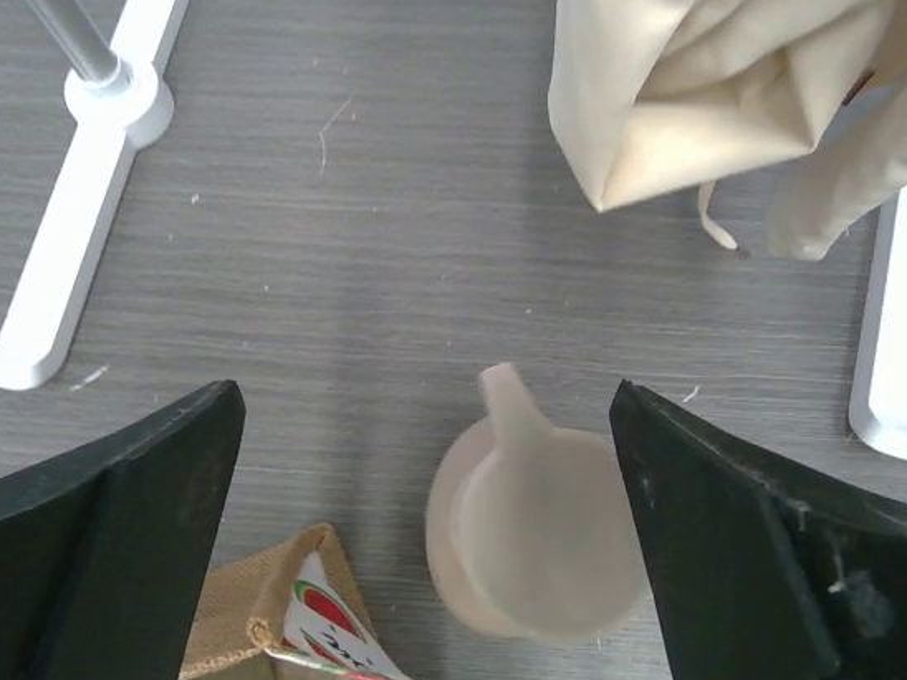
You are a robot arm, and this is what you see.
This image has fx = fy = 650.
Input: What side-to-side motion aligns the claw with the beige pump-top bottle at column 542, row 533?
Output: 2.7 centimetres to the right, more or less.
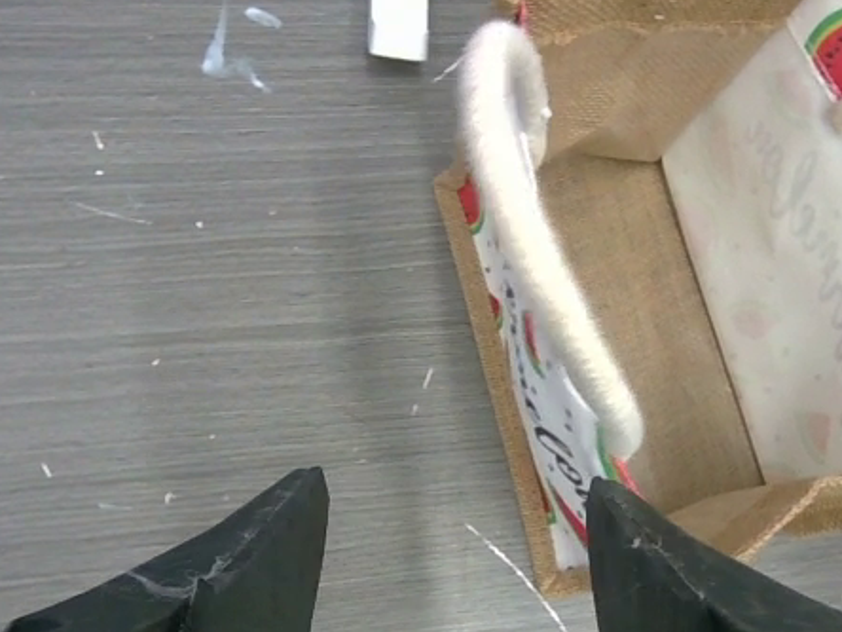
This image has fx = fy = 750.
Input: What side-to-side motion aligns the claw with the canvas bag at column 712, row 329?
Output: 13.4 centimetres to the right, more or less.
